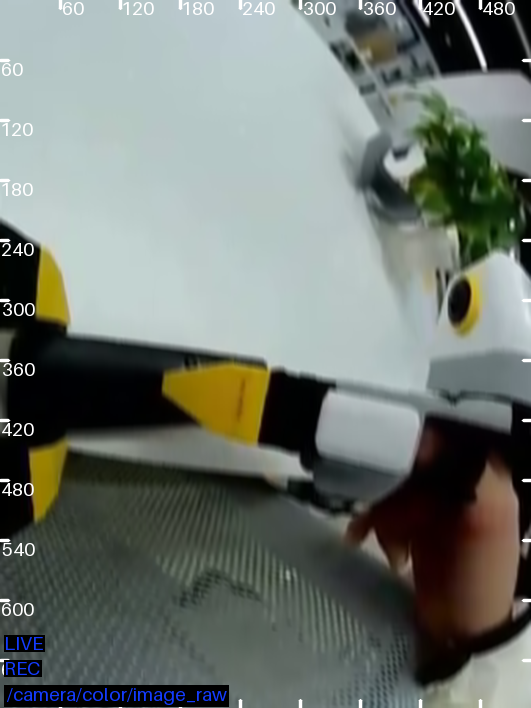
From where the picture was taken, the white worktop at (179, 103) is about 17.8 cm away.
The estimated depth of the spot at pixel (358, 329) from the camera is 39.6 cm.
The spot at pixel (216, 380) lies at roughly 11.9 cm from the camera.
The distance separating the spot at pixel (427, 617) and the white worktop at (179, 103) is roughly 32.9 cm.
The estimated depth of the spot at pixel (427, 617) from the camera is 10.2 cm.
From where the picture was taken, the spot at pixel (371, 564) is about 15.4 cm away.
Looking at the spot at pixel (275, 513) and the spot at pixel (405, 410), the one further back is the spot at pixel (275, 513).
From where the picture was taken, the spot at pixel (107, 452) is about 12.6 cm away.
